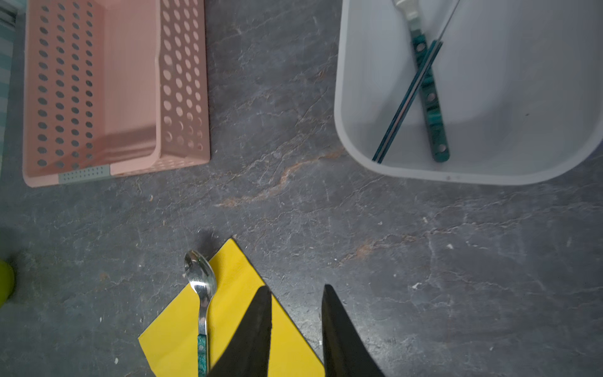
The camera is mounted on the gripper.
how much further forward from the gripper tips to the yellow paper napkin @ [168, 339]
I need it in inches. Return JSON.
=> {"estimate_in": 3.9}
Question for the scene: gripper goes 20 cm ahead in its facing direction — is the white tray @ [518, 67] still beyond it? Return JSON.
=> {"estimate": false}
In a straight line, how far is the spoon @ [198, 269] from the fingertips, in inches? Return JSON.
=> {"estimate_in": 7.6}
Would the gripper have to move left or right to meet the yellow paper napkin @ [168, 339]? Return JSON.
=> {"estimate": "left"}
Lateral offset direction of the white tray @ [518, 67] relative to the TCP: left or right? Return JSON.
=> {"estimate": "right"}
